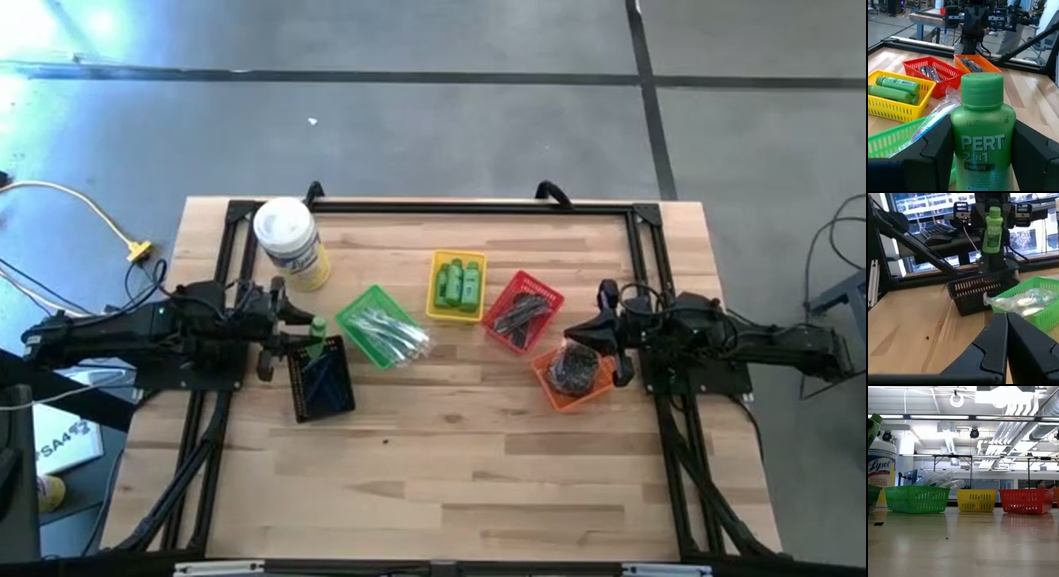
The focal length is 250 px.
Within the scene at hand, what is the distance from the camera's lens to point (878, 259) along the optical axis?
0.797m

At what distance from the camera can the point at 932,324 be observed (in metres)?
0.554

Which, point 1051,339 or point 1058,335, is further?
point 1058,335

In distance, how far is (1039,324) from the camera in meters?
0.402

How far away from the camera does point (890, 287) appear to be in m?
0.837

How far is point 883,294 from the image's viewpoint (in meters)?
0.825

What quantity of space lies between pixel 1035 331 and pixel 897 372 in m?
0.379

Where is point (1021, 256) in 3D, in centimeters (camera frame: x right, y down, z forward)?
(20.5, -11.1, 84.6)

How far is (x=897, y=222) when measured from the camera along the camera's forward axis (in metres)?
0.828

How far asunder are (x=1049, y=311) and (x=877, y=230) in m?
0.585

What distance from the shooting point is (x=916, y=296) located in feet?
2.449

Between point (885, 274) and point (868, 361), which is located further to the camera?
point (885, 274)

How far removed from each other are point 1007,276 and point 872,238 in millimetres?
438

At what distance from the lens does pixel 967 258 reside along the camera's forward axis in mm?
1183

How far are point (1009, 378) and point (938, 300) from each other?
376 millimetres

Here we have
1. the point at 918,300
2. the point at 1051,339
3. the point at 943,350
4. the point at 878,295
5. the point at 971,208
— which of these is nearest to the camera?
the point at 1051,339

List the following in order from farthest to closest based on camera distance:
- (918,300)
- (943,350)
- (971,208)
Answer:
1. (918,300)
2. (971,208)
3. (943,350)

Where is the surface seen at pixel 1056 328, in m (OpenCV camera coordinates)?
(0.171, 0.073, 0.439)

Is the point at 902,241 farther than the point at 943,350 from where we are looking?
Yes

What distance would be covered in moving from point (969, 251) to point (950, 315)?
2.089ft

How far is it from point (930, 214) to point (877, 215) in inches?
118.56

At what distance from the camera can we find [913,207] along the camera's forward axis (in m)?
3.634

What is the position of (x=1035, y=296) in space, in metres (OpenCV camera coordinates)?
(0.129, 0.015, 0.428)
